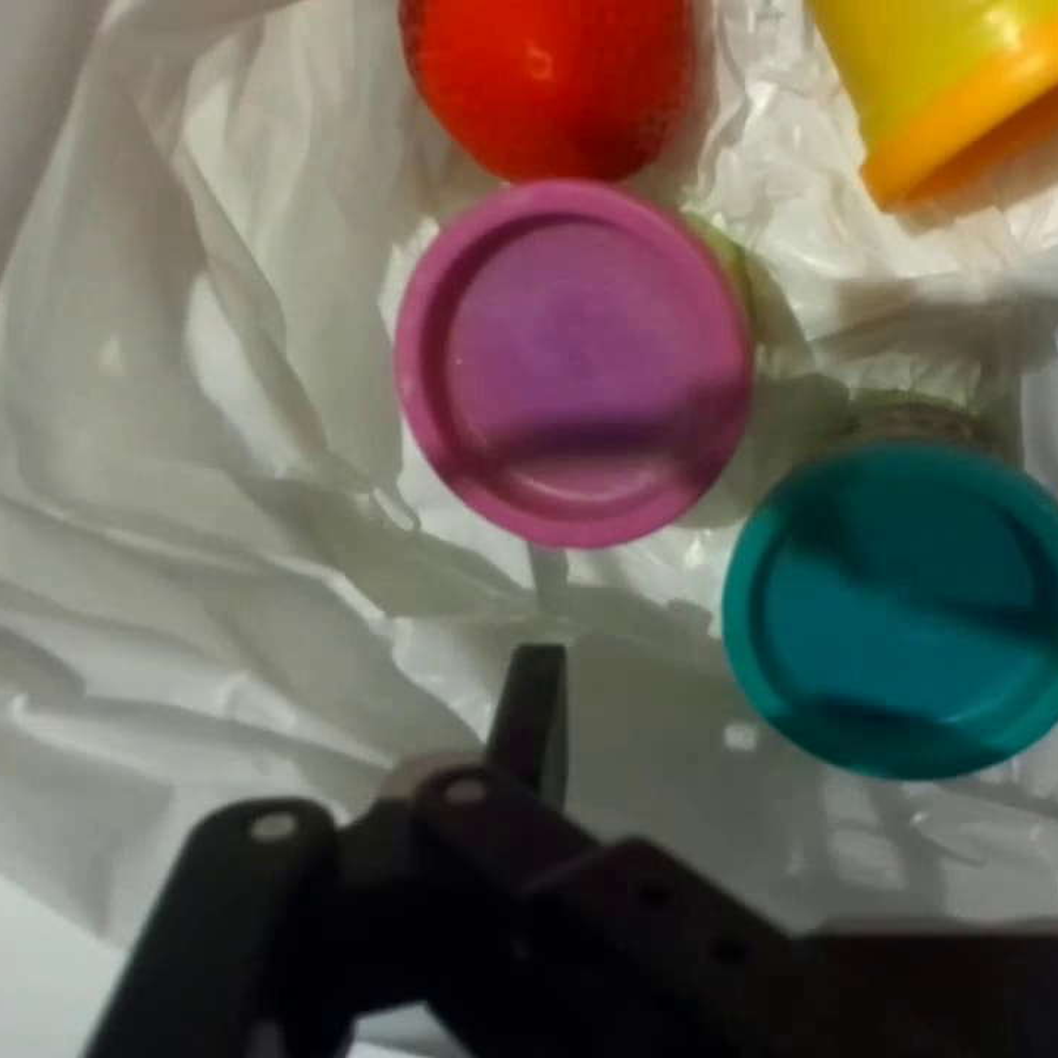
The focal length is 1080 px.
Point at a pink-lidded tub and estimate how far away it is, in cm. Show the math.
Location: (576, 359)
Opposite edges: (410, 278), (734, 450)
Apparent size = sqrt((734 - 410)^2 + (450 - 278)^2) = 367 px
Real size ≈ 5.0 cm
Distance from the camera = focal length * real size / apparent size = 1080 * 5.0 / 367 = 14.7 cm
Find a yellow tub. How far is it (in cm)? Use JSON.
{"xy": [974, 75], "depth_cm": 13.1}
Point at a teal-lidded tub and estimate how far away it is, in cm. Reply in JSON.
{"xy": [913, 609], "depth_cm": 15.2}
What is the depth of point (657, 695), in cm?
17.6
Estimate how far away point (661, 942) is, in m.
0.086
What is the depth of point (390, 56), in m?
0.171
